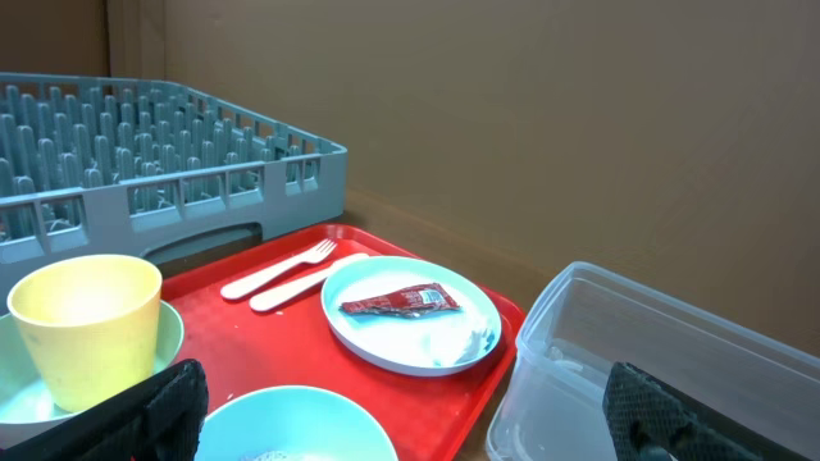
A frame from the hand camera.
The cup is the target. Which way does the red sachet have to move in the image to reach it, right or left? left
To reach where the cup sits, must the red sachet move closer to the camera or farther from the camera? closer
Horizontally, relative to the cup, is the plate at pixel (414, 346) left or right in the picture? right
